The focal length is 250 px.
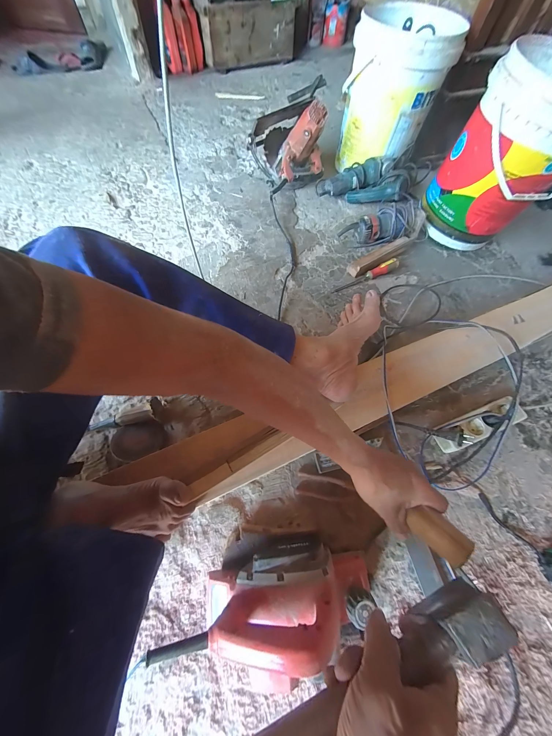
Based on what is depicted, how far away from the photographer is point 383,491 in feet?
1.016

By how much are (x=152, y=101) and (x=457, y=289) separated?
1603mm

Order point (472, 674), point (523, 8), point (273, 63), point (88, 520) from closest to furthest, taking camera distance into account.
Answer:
point (88, 520)
point (472, 674)
point (523, 8)
point (273, 63)

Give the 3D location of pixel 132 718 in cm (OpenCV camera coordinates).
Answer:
(-21.1, 51.7, 36.6)

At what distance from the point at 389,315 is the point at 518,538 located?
21.23 inches

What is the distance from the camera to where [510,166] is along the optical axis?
60.9cm

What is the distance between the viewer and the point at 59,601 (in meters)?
0.235

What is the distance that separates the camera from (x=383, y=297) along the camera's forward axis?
0.723m

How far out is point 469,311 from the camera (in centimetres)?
71.6

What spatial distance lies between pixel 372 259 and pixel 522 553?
29.48 inches

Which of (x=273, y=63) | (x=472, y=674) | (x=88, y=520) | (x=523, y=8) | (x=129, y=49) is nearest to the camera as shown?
(x=88, y=520)

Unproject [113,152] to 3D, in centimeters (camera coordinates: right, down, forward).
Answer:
(-63.5, -84.4, 97.3)

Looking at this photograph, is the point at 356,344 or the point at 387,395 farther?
the point at 387,395

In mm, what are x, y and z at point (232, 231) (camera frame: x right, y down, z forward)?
(-142, -444, 809)

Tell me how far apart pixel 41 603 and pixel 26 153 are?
145.0 centimetres

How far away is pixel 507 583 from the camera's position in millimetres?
437

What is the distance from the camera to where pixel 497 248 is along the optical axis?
84.1 cm

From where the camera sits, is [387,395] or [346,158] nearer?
[387,395]

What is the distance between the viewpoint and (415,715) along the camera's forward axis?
0.179m

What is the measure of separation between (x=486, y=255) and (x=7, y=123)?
1.913 meters

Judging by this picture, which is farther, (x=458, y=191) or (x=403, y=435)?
(x=458, y=191)

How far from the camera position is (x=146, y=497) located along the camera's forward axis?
0.388 m

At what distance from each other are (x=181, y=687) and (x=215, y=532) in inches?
7.91
